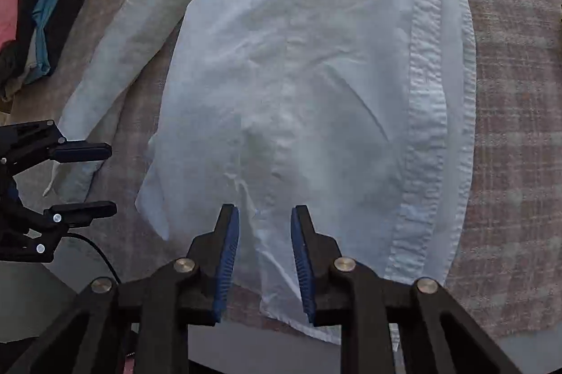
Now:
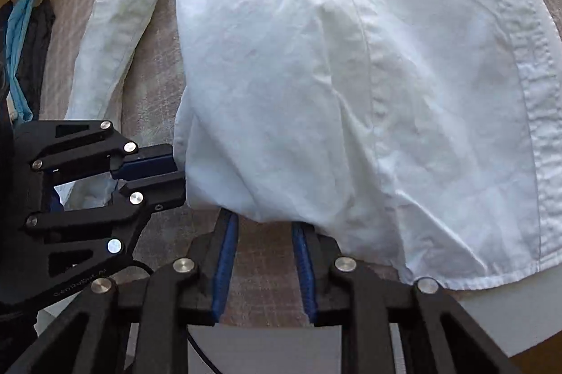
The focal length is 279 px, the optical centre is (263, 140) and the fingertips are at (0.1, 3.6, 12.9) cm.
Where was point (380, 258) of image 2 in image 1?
[253, 287]
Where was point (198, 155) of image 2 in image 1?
[150, 182]
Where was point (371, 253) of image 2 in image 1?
[244, 283]
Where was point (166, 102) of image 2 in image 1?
[155, 120]
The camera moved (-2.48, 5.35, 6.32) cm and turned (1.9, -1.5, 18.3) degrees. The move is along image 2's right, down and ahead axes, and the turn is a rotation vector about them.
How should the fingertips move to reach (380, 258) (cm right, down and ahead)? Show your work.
Same point in image 1: (253, 287)
Lens distortion: too large to triangulate
Depth by eye ~ 11.2 cm
Right of the camera ~ 5.4 cm
Down from the camera ~ 5.4 cm
Offset = (right, down, depth) - fingertips = (5.4, 5.4, 11.2) - (0.1, 3.6, 12.9) = (5.3, 1.8, -1.7) cm
Between the fingers? no
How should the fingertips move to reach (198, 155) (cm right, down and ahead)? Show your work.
Same point in image 1: (150, 182)
Lens distortion: too large to triangulate
Depth by eye ~ 12.3 cm
Right of the camera = (x - centre x) * depth / focal length = (198 - 263) * 12.3 / 279 = -2.9 cm
Down from the camera = (y - centre y) * depth / focal length = (155 - 140) * 12.3 / 279 = 0.7 cm
Offset = (right, down, depth) - fingertips = (-2.9, 0.7, 12.3) - (0.1, 3.6, 12.9) = (-3.0, -2.9, -0.6) cm
Between the fingers? no
